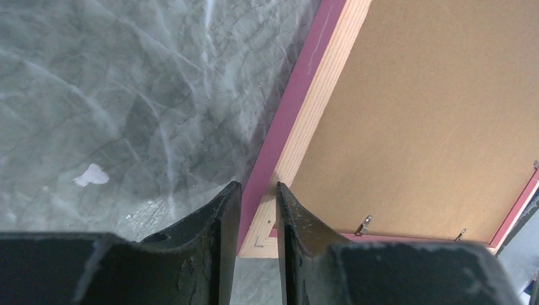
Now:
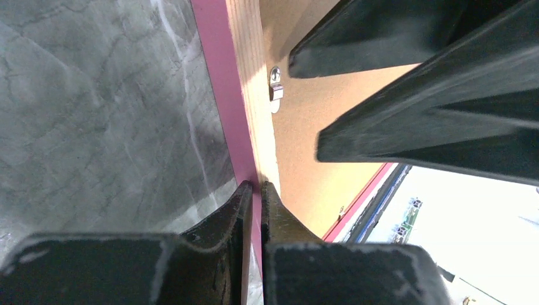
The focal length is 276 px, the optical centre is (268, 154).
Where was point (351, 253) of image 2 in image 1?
on the gripper
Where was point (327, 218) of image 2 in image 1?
hidden
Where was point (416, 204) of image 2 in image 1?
out of view
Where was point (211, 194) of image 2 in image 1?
hidden
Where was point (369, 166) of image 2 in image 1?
[467, 206]
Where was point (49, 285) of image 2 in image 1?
on the gripper
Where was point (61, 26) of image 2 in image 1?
[225, 173]
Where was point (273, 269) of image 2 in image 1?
on the gripper
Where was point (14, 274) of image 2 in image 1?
on the gripper
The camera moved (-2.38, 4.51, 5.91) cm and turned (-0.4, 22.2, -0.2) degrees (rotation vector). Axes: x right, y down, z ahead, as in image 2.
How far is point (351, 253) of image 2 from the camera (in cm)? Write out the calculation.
Match in image 1: it moves with the camera, so can't triangulate
Depth by eye ≈ 3.3 cm
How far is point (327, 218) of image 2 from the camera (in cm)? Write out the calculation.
Match in image 1: hidden, so can't triangulate
Depth by eye ≈ 28.2 cm
